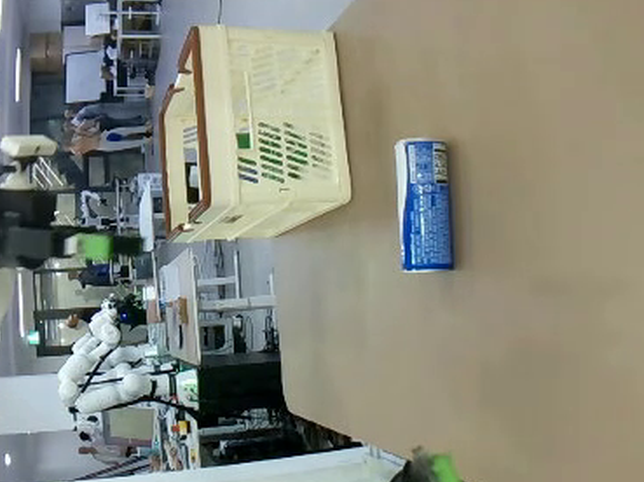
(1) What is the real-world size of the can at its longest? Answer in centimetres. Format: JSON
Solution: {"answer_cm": 13.0}
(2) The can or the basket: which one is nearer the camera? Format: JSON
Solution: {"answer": "can"}
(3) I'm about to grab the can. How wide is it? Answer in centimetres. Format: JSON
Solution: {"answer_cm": 5.1}
